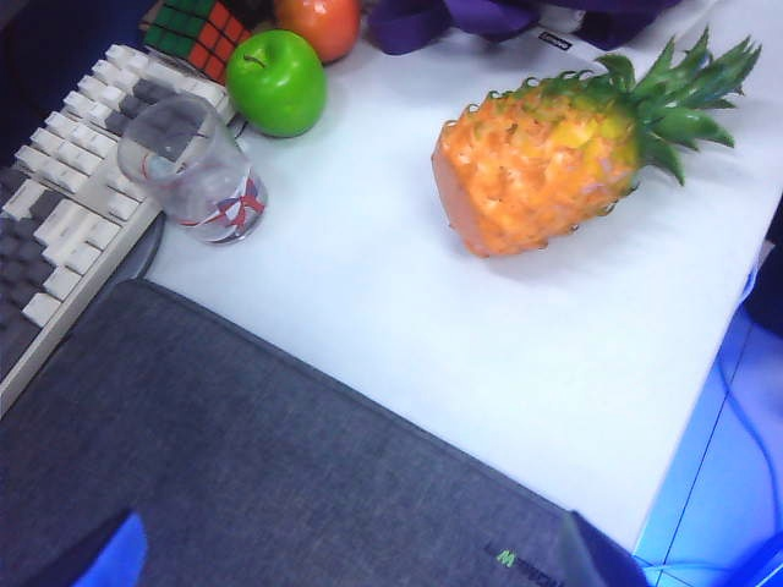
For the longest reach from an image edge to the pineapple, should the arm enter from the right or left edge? left
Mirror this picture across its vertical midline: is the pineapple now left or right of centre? left
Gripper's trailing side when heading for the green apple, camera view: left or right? right
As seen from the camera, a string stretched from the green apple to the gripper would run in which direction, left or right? right
